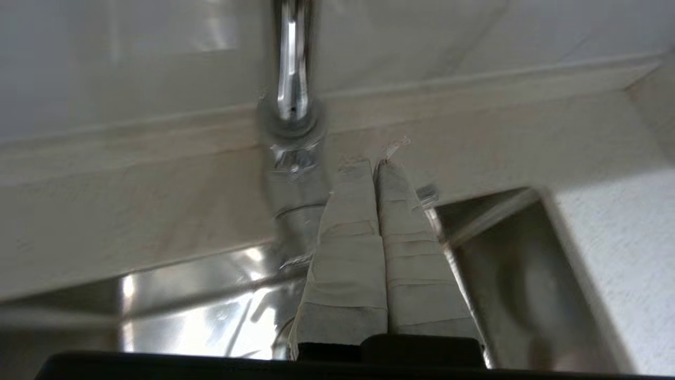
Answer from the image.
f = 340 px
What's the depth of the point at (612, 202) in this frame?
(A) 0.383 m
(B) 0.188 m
A
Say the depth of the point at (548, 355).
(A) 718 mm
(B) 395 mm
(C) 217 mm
B
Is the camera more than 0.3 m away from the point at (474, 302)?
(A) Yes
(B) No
A
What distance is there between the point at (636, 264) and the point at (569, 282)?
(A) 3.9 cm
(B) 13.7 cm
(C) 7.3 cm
C
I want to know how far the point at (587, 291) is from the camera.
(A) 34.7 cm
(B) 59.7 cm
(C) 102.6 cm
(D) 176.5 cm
A
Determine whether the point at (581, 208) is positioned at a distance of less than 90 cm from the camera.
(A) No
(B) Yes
B
